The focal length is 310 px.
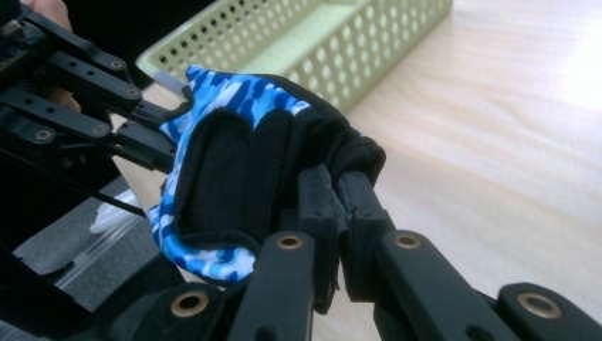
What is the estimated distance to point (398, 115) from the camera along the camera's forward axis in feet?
0.861

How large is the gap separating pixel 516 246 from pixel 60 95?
0.908 ft

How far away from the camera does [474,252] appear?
0.175m

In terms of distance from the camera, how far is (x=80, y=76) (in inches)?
6.61

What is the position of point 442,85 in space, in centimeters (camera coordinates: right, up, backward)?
(12.3, 7.3, -26.5)

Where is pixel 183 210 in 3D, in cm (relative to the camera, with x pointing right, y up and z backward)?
(-4.4, -1.5, -11.6)

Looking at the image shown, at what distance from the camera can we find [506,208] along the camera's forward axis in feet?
0.603

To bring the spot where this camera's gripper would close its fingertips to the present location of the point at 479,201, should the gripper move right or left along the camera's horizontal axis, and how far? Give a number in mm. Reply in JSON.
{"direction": "right", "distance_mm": 103}

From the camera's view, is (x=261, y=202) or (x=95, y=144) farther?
(x=95, y=144)

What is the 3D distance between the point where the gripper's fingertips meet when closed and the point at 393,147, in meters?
0.149

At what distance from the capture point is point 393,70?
11.86 inches

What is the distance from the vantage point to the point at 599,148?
7.30 inches

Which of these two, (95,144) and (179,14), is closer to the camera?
(95,144)

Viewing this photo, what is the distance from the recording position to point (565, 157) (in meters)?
0.190

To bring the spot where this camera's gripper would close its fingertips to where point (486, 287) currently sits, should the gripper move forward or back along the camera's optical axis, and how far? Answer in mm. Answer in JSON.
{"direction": "forward", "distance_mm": 50}

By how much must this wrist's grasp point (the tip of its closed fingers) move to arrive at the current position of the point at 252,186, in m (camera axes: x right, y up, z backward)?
(-0.024, 0.001, 0.015)

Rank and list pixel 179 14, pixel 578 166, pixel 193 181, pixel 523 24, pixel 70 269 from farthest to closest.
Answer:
pixel 70 269
pixel 179 14
pixel 523 24
pixel 578 166
pixel 193 181

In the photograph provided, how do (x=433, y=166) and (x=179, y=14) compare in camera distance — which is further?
(x=179, y=14)

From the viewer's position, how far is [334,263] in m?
0.079

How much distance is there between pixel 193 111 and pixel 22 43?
10.7 cm

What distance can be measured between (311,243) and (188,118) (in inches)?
4.68

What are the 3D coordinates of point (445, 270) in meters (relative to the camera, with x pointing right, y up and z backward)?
(0.028, -0.019, -0.059)

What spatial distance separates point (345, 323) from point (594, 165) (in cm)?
17.3

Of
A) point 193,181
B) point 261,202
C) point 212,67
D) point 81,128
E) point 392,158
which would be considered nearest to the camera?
point 261,202

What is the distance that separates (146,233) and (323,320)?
125.4 cm

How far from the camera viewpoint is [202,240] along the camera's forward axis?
10.5cm

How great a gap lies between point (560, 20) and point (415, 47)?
11.6cm
